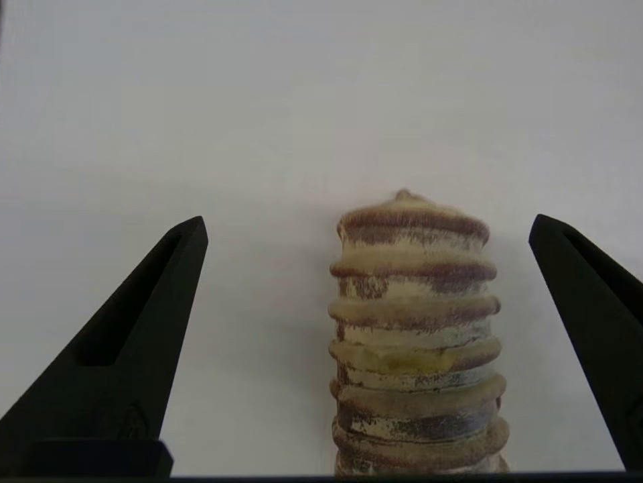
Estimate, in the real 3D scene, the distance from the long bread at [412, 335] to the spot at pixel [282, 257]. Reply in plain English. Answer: The distance from the long bread at [412, 335] to the spot at pixel [282, 257] is 7.9 cm.
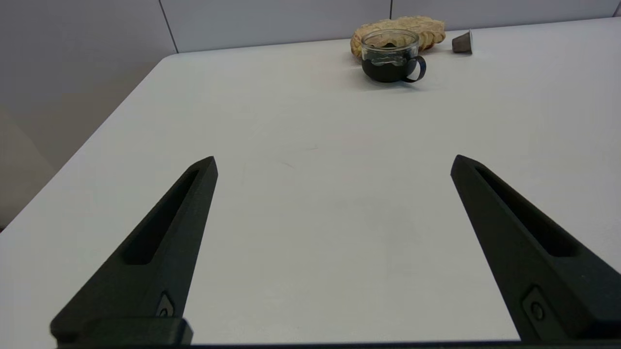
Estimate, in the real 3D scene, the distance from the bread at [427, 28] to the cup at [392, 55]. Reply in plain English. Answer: The distance from the bread at [427, 28] to the cup at [392, 55] is 12.5 cm.
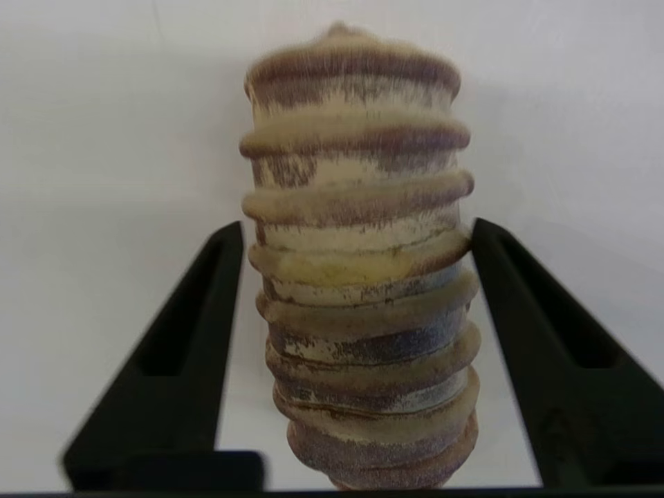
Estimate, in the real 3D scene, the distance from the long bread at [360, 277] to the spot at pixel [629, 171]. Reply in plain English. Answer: The distance from the long bread at [360, 277] to the spot at pixel [629, 171] is 10.0 cm.
